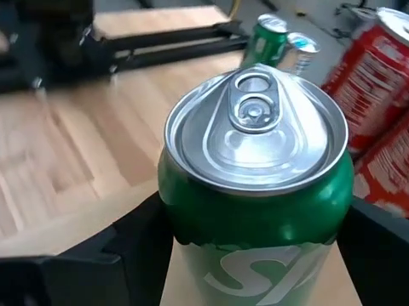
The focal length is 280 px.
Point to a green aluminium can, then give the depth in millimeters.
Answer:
[256,182], 65 millimeters

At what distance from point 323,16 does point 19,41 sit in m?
3.301

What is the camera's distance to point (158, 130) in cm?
42.3

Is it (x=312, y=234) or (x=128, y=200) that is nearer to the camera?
(x=312, y=234)

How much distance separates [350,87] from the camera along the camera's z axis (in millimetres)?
187

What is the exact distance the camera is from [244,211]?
2.64 inches

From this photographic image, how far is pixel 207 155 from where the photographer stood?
0.072 metres

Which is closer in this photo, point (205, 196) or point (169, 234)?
point (205, 196)

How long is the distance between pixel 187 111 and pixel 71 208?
0.962 ft

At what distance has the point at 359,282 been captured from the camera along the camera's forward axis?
0.080m

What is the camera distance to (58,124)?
394 millimetres

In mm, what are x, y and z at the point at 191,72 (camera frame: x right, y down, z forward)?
(-23, -152, 524)

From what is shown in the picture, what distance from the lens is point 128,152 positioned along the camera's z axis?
0.390 metres

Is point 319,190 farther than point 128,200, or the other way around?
point 128,200

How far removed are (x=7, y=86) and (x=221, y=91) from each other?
16.70 inches

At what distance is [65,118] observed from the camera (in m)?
0.403

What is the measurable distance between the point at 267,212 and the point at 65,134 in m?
0.379

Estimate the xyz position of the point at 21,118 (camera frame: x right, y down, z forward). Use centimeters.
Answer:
(-23.9, -4.6, 38.8)
